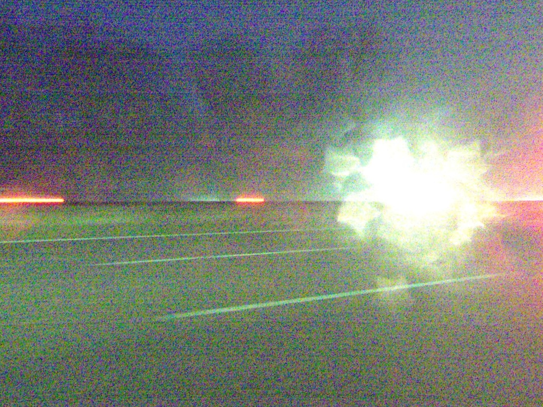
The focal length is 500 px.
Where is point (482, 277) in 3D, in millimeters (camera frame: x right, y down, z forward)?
(3357, 1126, 8238)

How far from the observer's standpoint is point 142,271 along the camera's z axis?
790 centimetres

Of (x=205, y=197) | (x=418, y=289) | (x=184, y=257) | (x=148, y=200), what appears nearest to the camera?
(x=418, y=289)

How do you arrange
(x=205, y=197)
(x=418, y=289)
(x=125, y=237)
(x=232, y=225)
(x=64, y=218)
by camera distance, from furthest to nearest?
(x=205, y=197) > (x=232, y=225) > (x=64, y=218) > (x=125, y=237) > (x=418, y=289)

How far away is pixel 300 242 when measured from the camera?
11.9m

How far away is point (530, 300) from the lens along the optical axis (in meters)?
6.77

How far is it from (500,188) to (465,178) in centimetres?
2797

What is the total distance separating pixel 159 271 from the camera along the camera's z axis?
7923mm

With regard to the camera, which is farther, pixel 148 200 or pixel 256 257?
pixel 148 200

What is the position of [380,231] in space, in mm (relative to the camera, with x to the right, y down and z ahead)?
(3226, 786, 15145)

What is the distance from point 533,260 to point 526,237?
4.89 metres

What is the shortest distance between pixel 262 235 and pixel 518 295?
7.01 m

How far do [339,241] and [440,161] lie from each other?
1046 cm

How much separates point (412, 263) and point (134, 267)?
16.5ft

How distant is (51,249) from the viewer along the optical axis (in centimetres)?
984

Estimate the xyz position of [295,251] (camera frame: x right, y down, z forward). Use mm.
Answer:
(485, 971, 10580)

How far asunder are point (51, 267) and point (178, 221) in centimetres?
676

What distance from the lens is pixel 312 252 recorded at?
1063cm

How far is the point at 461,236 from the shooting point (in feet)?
45.7

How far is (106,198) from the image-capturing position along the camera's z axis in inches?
644

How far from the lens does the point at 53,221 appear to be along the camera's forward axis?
41.7 ft

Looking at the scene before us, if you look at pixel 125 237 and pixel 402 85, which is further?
pixel 402 85

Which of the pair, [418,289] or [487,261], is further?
[487,261]
